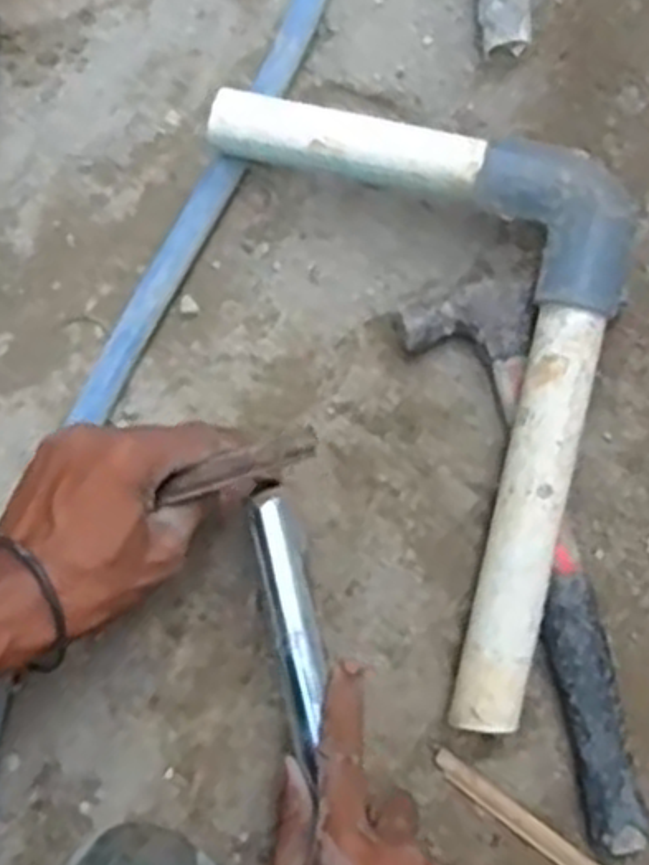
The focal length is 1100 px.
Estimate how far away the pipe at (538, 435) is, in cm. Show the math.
Endpoints: (242, 91), (511, 735)
Physical size: about 34.7 cm
Size in the image = sqrt((511 - 242)^2 + (735 - 91)^2) = 698 px
Depth = focal length * physical size / size in the image = 1100 * 34.7 / 698 = 54.7 cm
